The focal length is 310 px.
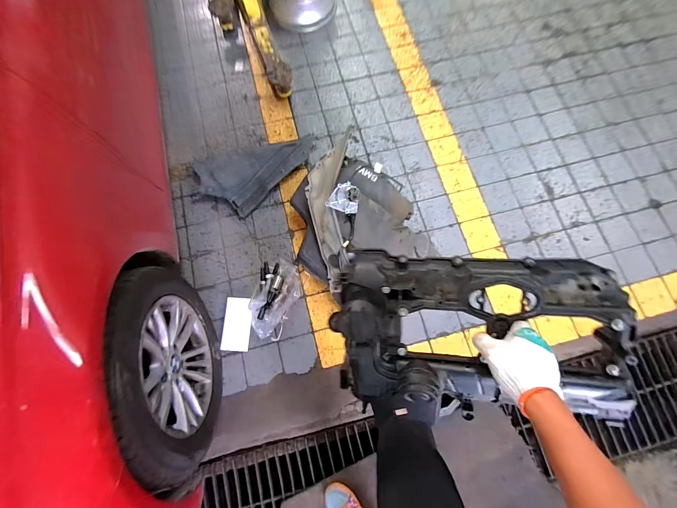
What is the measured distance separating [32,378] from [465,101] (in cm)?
179.2

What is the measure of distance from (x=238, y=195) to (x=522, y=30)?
1659 mm

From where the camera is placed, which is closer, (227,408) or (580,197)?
(227,408)

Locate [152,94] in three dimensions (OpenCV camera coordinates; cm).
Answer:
(-79.8, -68.4, 133.6)

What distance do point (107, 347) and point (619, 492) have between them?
898 millimetres

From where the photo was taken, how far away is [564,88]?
4.914 feet

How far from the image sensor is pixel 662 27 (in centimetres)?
154.4

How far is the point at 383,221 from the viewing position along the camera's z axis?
4.039 ft

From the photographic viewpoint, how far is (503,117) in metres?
1.49

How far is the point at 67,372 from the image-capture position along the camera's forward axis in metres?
0.62

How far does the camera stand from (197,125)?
1.51 meters

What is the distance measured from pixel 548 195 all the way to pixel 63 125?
5.717 feet

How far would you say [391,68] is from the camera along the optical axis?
157.8cm

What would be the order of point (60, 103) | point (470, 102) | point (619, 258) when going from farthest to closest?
point (470, 102) → point (619, 258) → point (60, 103)

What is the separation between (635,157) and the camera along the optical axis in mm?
1395

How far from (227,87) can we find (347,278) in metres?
1.46

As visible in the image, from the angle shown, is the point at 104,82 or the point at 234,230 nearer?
the point at 104,82

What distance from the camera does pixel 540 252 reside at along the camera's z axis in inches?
52.56

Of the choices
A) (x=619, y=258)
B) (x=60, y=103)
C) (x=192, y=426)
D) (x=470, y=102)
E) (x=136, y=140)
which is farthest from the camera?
(x=470, y=102)

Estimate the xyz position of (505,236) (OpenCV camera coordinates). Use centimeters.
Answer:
(73.4, -7.6, 137.0)

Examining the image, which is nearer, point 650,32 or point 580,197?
point 580,197

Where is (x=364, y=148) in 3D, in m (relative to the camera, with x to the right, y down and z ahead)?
(0.126, -0.504, 1.491)

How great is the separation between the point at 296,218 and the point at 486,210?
0.85 meters
